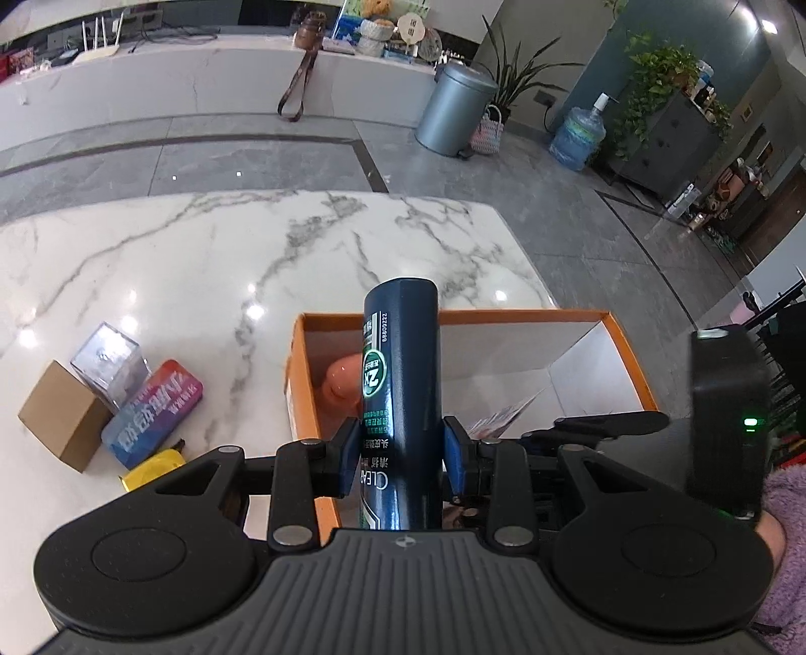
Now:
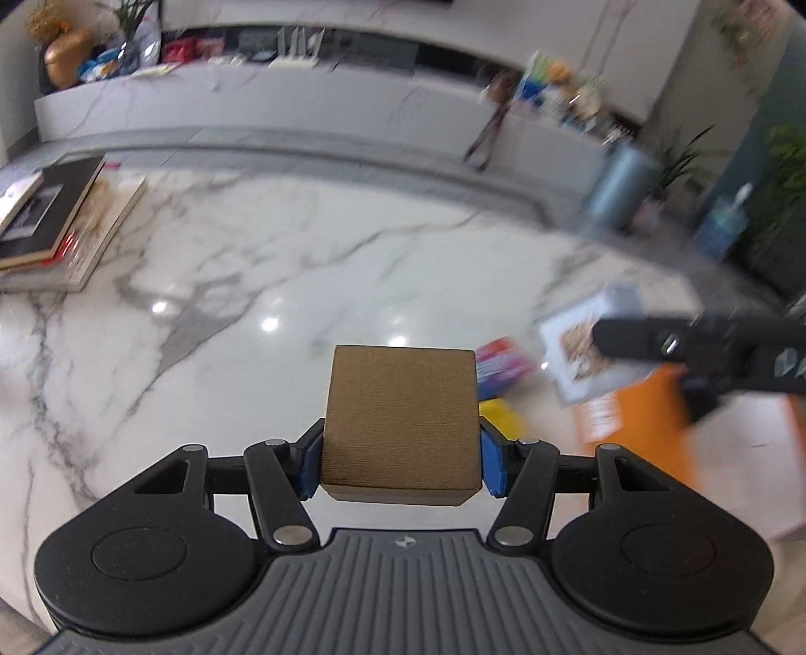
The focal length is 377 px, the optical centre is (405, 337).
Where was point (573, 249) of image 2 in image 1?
[325, 204]
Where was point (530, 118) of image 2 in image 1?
[345, 56]
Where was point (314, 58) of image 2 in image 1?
[115, 44]
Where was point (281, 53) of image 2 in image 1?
[84, 47]
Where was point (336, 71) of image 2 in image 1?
[135, 53]
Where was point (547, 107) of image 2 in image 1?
[365, 41]
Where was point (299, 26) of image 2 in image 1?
[100, 15]
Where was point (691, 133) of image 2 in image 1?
[536, 48]
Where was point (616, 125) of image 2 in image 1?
[445, 51]
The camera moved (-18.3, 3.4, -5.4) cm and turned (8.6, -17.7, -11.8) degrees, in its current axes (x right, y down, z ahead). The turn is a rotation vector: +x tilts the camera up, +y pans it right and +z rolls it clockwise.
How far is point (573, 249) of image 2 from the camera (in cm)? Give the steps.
Same point in image 1: (325, 204)
Lens distortion: too large to triangulate
Depth: about 51.4 cm
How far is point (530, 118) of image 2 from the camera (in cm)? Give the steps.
Same point in image 1: (345, 56)
Lens distortion: too large to triangulate
Depth: about 134.7 cm
